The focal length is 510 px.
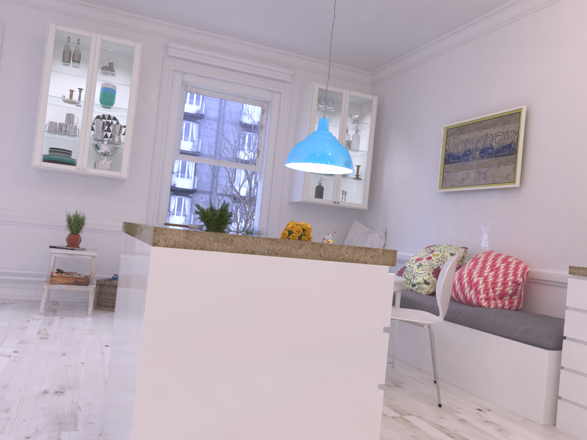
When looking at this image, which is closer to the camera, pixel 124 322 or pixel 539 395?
pixel 124 322

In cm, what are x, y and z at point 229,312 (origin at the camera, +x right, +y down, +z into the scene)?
(-16, 22, 122)

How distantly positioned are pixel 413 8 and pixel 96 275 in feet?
12.7

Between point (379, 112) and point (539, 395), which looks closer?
point (539, 395)

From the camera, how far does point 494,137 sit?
4133mm

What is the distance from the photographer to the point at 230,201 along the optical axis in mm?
9034

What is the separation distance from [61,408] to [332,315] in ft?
5.08

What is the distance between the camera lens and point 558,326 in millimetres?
2997

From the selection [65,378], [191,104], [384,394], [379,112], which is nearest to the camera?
[65,378]

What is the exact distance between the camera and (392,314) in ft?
10.3

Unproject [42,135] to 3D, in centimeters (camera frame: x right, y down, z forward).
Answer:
(-225, -76, 455)

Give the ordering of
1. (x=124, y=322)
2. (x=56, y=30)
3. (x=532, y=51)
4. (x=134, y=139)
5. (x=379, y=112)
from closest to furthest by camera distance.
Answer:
1. (x=124, y=322)
2. (x=532, y=51)
3. (x=56, y=30)
4. (x=134, y=139)
5. (x=379, y=112)

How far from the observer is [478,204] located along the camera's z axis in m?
4.32

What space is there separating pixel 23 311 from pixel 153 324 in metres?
3.66

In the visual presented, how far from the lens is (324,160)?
3811mm

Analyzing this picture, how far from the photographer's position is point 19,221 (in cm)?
482

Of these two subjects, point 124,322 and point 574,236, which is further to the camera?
point 574,236

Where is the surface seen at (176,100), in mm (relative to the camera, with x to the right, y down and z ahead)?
(-1242, -1272, 5410)

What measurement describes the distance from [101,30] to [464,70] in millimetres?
3559

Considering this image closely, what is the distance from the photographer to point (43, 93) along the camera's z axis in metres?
4.55

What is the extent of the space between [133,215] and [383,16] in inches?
123

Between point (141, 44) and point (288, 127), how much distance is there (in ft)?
5.90

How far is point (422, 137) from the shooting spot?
17.0 feet
